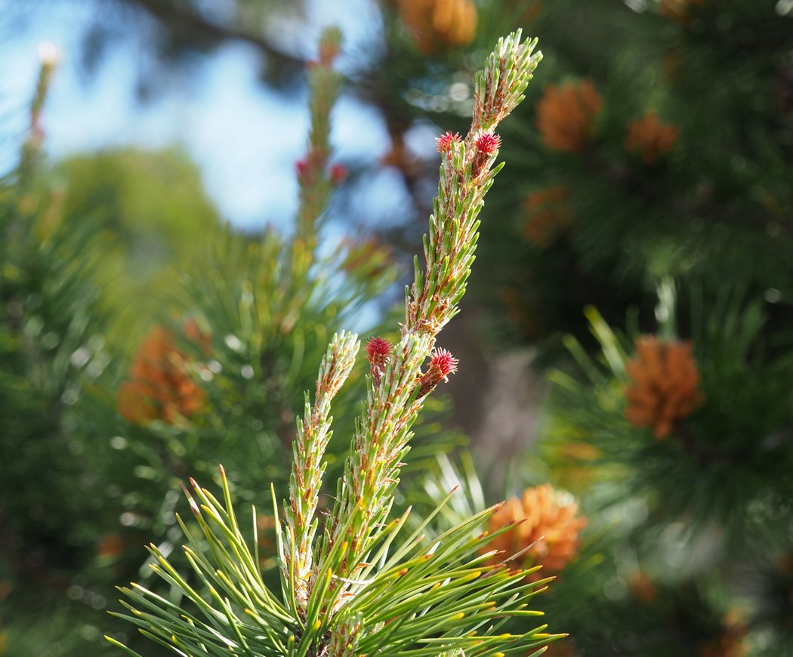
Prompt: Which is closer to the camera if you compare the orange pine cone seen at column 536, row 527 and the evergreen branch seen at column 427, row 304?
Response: The evergreen branch is closer.

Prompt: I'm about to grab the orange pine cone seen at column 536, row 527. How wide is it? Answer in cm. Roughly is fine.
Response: Roughly 3 cm.

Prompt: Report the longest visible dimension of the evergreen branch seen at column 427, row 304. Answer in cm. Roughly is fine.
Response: About 16 cm.

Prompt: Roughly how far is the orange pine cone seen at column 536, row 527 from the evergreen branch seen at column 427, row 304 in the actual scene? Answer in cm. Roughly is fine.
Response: Roughly 15 cm in a straight line.

